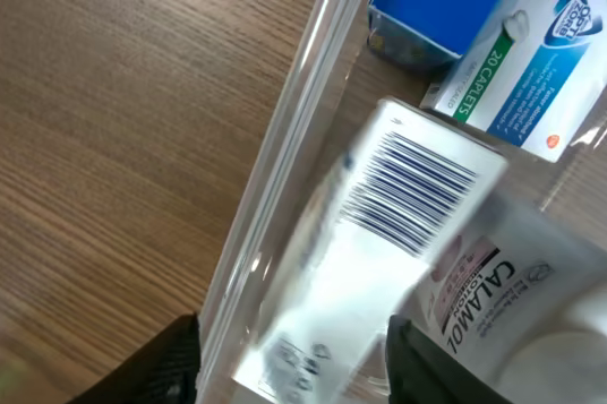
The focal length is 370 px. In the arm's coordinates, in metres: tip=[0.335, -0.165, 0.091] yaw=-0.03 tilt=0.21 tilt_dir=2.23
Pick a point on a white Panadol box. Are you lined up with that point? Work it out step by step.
White Panadol box: at (522, 88)
Where the gripper would land: (319, 213)
Gap right in the image: about 0.072 m
Gap up in the image: about 0.063 m
Image right, in the arm's axes = (cos(yaw), sin(yaw)) = (cos(-0.03), sin(-0.03)) = (1.000, -0.030)
Image up, in the arm's axes = (-sin(yaw), cos(yaw)) = (0.030, 1.000)
Move = gap right * image right + gap up * image up = 0.072 * (1.000, -0.030) + 0.063 * (0.030, 1.000) = (0.074, 0.061) m
Target = tip + move = (0.335, -0.165) + (0.074, 0.061) = (0.409, -0.104) m
Distance to move = sqrt(0.074^2 + 0.061^2) = 0.096 m
Lined up (within 0.02 m)? 0.096 >= 0.02, so no
